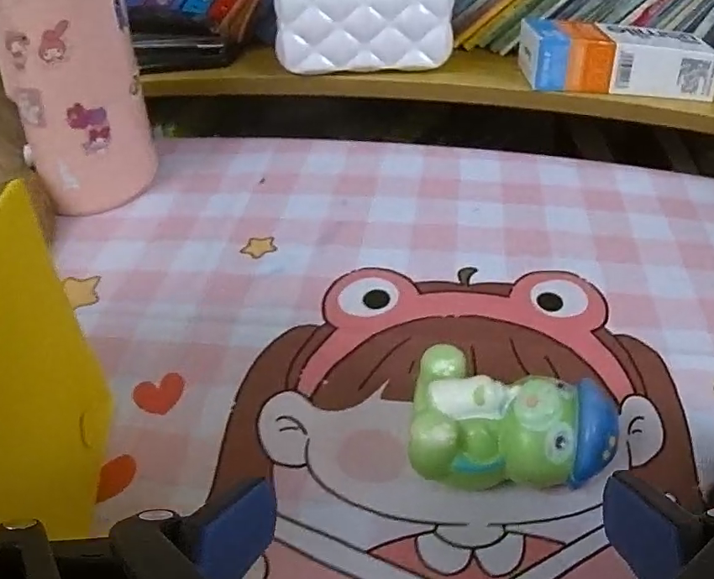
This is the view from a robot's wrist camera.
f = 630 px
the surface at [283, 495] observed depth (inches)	9.0
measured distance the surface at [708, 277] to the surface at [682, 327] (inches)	2.0
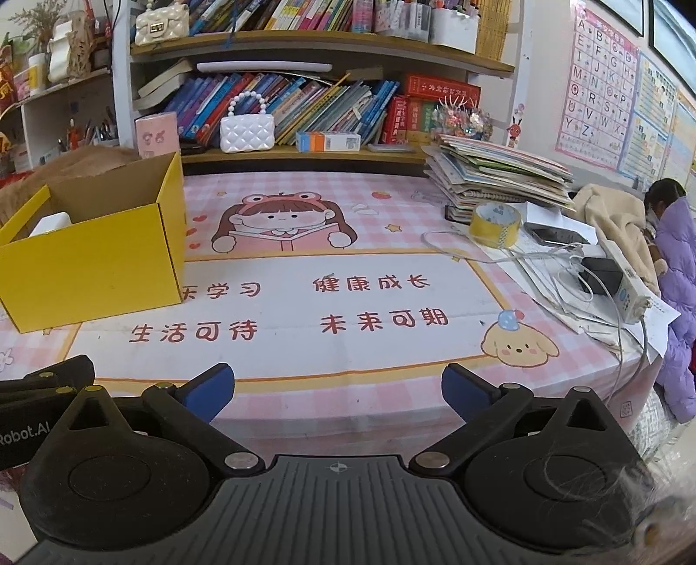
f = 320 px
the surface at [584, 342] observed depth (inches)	12.3
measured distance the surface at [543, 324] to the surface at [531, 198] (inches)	12.9
